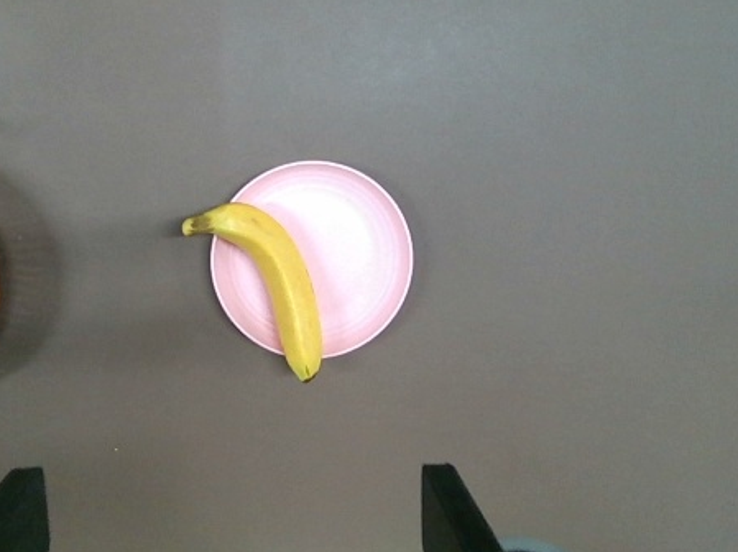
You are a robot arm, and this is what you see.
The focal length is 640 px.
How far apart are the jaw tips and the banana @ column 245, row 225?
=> 44.0 cm
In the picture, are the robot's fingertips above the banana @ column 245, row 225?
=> no
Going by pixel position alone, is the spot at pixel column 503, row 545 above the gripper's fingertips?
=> no
